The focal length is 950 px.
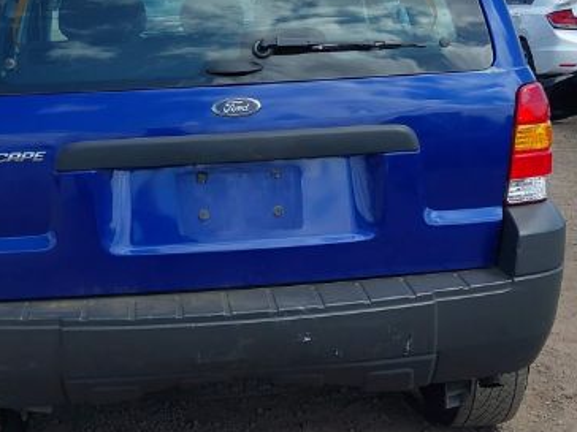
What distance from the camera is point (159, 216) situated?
2610 mm

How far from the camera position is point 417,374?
9.03ft

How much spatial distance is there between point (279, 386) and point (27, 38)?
1.22 meters

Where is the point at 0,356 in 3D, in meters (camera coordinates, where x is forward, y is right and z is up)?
(2.57, -0.78, -0.38)

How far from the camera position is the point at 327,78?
2.65 meters

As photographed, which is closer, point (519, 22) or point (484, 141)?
point (484, 141)

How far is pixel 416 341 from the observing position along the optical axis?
2693mm

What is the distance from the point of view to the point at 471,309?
2.73 meters

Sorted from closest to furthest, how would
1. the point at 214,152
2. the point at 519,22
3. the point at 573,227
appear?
the point at 214,152, the point at 573,227, the point at 519,22

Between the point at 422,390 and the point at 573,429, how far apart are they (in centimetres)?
54

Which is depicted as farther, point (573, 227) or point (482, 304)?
point (573, 227)

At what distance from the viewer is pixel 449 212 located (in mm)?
2764

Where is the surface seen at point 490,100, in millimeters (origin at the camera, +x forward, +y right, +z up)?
(2734, 574, 332)

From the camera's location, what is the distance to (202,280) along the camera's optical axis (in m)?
2.67

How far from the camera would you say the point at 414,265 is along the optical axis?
9.10 ft

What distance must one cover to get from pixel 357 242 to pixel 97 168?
2.47 ft

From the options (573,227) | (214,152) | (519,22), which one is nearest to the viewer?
(214,152)

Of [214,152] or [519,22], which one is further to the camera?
[519,22]

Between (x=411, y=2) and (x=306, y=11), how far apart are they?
12.8 inches

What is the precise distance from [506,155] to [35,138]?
1329 millimetres

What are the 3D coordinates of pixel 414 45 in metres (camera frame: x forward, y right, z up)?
(2.76, 0.36, 0.50)

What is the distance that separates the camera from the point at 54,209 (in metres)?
2.56

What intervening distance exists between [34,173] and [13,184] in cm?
7
